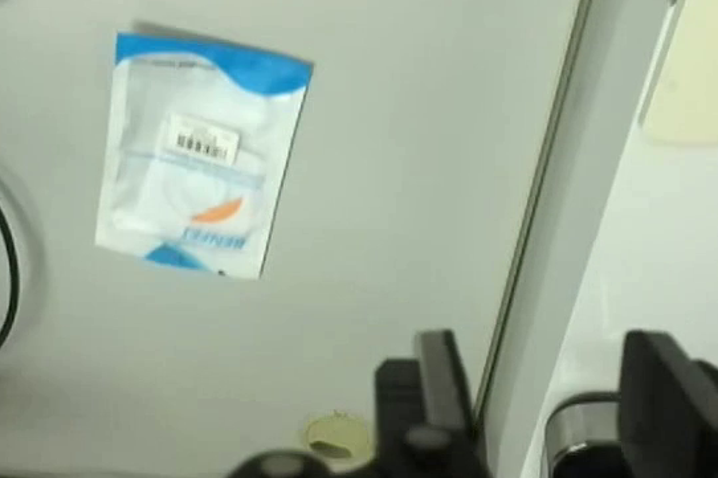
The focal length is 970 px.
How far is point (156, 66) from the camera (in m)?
0.715
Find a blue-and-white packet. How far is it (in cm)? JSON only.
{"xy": [202, 166], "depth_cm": 75.8}
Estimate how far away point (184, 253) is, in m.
0.803
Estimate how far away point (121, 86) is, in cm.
72.6
